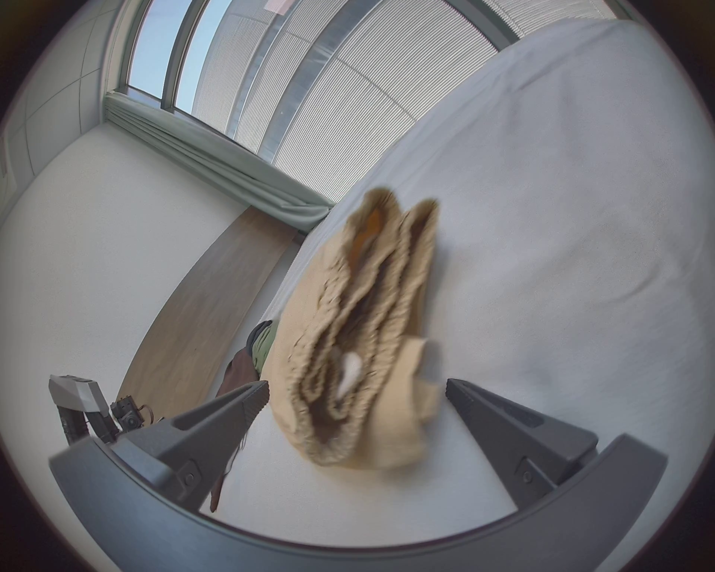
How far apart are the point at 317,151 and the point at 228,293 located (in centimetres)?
97.3

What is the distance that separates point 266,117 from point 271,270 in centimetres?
101.0

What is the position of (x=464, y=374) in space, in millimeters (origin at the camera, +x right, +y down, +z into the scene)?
(50, 40, 77)

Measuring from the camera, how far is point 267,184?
41.34 inches

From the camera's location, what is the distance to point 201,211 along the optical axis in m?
1.00

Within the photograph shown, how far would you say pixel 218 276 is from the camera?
2.994 ft

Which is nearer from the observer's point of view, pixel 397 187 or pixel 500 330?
pixel 500 330

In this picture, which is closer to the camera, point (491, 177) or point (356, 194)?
point (491, 177)

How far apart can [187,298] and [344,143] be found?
120.0 centimetres

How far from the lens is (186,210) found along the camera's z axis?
93.8cm

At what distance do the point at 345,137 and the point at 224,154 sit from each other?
0.75 meters

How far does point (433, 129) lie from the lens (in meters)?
0.35

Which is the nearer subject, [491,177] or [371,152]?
[491,177]

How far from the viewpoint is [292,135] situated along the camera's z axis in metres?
0.97

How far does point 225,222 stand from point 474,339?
1.43 m

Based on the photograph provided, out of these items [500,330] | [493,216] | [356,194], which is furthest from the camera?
[356,194]

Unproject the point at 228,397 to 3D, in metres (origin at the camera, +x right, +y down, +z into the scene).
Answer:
(-0.053, 0.046, 0.064)

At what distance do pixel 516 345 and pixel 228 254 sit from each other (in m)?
1.25

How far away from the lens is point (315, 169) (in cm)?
108.0

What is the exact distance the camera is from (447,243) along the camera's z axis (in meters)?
0.13

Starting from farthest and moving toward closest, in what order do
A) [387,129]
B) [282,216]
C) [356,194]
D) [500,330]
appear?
1. [282,216]
2. [387,129]
3. [356,194]
4. [500,330]

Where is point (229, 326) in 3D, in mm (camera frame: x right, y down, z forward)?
(-639, 197, 852)

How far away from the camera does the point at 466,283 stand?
10.2 cm
